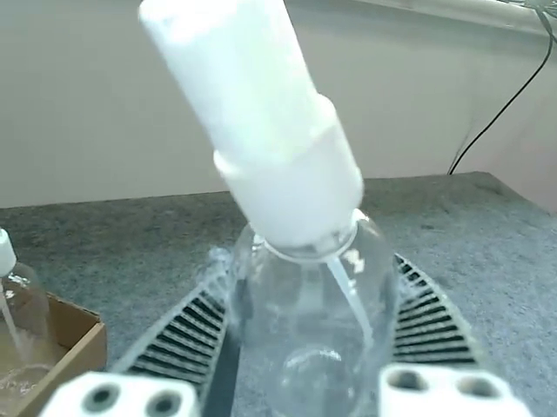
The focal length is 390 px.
The surface at (50,188) and the bottle at (305,295) sit about 16.2 in from each other.
Given the surface at (77,341) and the bottle at (305,295), the farther one from the lens is the surface at (77,341).
Out of the surface at (439,116) and the surface at (536,321), closest to the camera is the surface at (536,321).
Straight-line distance, the surface at (76,246) to the surface at (440,253): 15.2 in.
